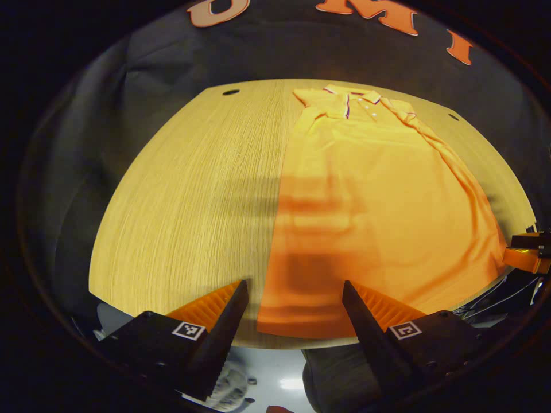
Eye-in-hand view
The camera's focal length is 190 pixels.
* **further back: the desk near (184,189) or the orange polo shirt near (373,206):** The desk.
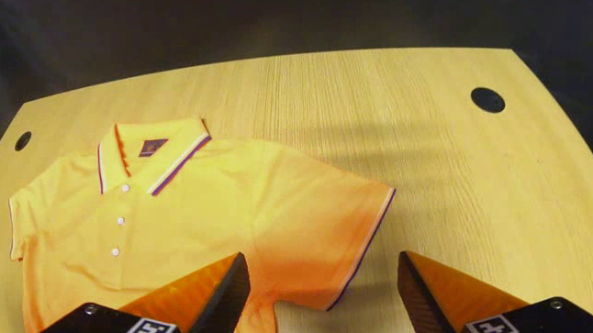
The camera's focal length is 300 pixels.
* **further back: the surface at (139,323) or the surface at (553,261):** The surface at (553,261).
